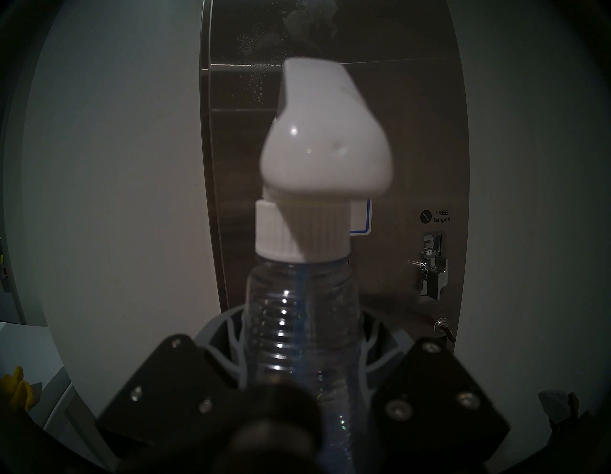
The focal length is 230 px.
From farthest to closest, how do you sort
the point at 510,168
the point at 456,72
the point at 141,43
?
the point at 510,168, the point at 456,72, the point at 141,43

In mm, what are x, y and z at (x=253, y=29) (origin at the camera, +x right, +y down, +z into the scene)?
(-51, -210, 201)

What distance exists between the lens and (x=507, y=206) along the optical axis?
0.302 metres

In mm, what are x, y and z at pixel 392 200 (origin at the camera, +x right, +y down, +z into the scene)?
(99, -42, 256)

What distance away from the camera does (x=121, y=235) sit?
0.768 ft

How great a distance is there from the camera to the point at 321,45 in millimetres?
215

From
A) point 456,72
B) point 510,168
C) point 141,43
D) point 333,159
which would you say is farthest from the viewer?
point 510,168

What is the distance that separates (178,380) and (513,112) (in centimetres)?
46.7

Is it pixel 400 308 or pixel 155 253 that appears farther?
pixel 400 308

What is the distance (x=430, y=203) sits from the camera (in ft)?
0.872

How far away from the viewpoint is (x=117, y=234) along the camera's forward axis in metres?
0.233

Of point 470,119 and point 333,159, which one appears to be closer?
point 333,159

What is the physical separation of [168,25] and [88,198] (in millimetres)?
209

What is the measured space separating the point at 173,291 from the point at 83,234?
0.417ft

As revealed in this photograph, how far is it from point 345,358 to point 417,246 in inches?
8.90

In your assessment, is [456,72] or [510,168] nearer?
[456,72]

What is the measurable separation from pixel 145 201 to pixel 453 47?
1.358 ft

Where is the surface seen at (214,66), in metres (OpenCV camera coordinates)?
(-0.088, -0.167, 0.202)

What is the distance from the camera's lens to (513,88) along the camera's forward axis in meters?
0.271

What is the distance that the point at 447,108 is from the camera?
25.1 centimetres

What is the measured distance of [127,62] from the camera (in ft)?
0.637

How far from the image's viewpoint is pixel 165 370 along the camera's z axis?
64mm

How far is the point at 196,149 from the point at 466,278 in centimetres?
39.0
